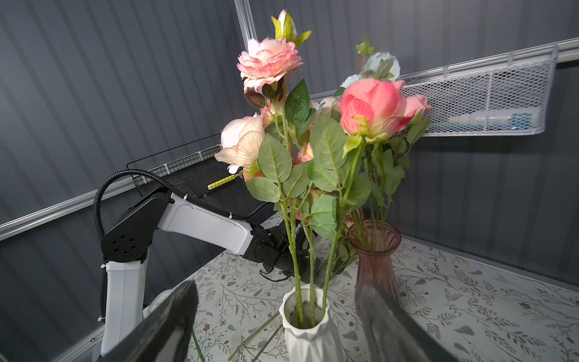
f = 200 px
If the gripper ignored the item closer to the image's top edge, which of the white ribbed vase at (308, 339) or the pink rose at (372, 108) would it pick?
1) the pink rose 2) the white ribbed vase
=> 2) the white ribbed vase
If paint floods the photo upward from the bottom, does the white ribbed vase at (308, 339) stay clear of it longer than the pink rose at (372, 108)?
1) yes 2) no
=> 2) no
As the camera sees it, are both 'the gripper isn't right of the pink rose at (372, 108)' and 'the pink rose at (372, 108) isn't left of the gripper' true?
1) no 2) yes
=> 2) yes
